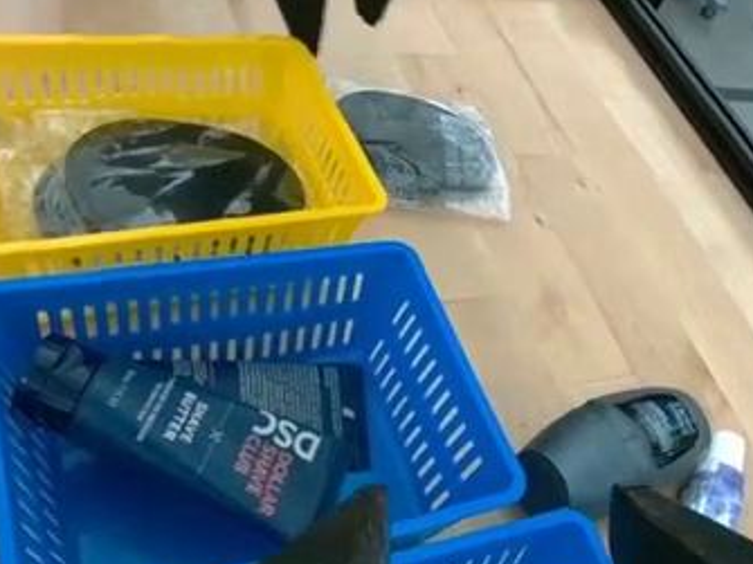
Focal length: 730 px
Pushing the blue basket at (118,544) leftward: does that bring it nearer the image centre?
No
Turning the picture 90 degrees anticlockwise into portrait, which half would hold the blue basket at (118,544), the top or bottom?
Bottom
